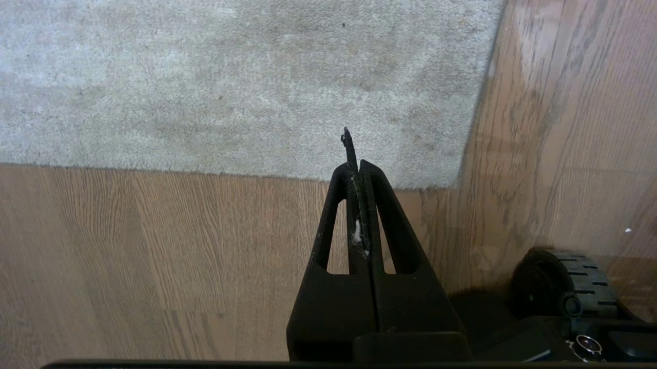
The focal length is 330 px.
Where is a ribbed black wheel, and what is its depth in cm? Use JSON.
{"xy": [555, 272], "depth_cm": 45.8}
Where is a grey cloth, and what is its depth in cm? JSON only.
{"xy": [204, 86], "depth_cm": 42.9}
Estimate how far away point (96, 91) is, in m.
0.44
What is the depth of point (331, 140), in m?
0.45
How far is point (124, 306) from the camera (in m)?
0.62
